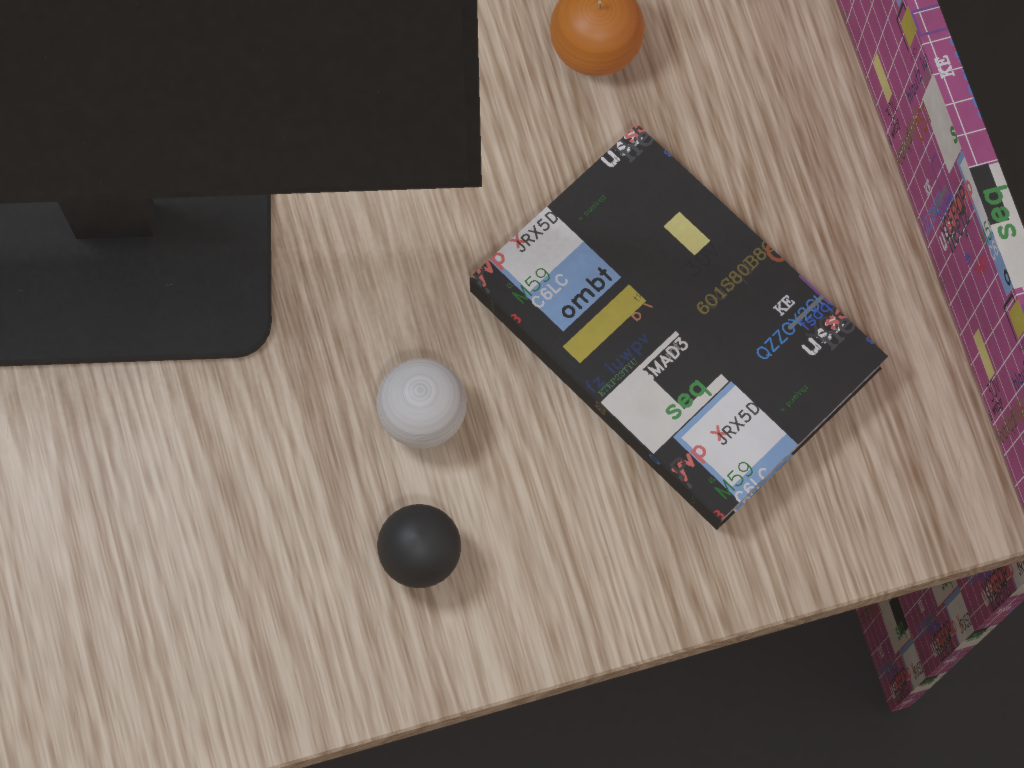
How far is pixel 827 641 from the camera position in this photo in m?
2.198

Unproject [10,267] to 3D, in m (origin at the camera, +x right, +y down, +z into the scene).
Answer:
(-0.355, -0.082, 1.607)

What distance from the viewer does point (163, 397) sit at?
5.215ft

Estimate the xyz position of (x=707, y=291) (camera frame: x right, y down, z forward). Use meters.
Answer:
(0.136, -0.064, 1.583)

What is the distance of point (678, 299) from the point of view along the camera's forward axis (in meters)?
1.582

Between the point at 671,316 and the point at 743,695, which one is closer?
the point at 671,316

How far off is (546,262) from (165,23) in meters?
0.401

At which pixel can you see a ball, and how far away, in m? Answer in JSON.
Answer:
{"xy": [419, 546], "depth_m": 1.501}

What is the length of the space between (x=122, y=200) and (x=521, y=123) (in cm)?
29.9

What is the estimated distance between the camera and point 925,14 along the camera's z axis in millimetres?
1517

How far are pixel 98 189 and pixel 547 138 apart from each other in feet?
1.105

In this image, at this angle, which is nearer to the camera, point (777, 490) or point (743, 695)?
point (777, 490)

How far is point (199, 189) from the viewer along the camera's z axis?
1.508m

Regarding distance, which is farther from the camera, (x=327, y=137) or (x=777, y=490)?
(x=777, y=490)

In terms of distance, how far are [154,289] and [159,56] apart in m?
0.318

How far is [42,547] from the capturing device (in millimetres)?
1558

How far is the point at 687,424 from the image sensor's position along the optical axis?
1.555 meters

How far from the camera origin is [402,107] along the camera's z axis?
1.395m
